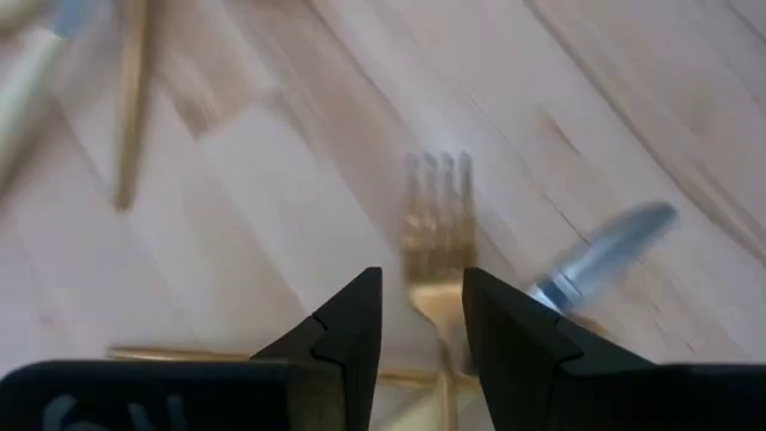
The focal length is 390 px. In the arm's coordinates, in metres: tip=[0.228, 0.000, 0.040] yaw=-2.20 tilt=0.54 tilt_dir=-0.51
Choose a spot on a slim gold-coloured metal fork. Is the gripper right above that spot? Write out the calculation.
Slim gold-coloured metal fork: pixel (436, 234)
Where the gripper would land: (422, 283)
Offset right in the picture ≈ 0.006 m
Offset up in the picture ≈ 0.021 m
Picture right, in the arm's axes = (cos(yaw), sin(yaw)) = (cos(-2.20), sin(-2.20)) = (-0.589, -0.808)
Picture up, in the arm's axes = (-sin(yaw), cos(yaw)) = (0.808, -0.589)
Move = offset right · picture right + offset up · picture up = 0.006 · (-0.589, -0.808) + 0.021 · (0.808, -0.589) = (0.013, -0.017) m
Target = tip + move = (0.228, 0.000) + (0.013, -0.017) = (0.241, -0.017) m
Distance to move = √(0.013² + (-0.017)²) = 0.021 m
Lined up (within 0.02 m)? 0.021 ≥ 0.02, so no
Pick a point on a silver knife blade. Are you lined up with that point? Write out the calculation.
Silver knife blade: pixel (599, 254)
Where the gripper would land: (422, 283)
Offset right in the picture ≈ 0.072 m
Offset up in the picture ≈ 0.012 m
Picture right, in the arm's axes = (cos(yaw), sin(yaw)) = (cos(-2.20), sin(-2.20)) = (-0.589, -0.808)
Picture up, in the arm's axes = (-sin(yaw), cos(yaw)) = (0.808, -0.589)
Move = offset right · picture right + offset up · picture up = 0.072 · (-0.589, -0.808) + 0.012 · (0.808, -0.589) = (-0.033, -0.065) m
Target = tip + move = (0.228, 0.000) + (-0.033, -0.065) = (0.195, -0.065) m
Distance to move = √((-0.033)² + (-0.065)²) = 0.073 m
Lined up (within 0.02 m)? 0.073 ≥ 0.02, so no
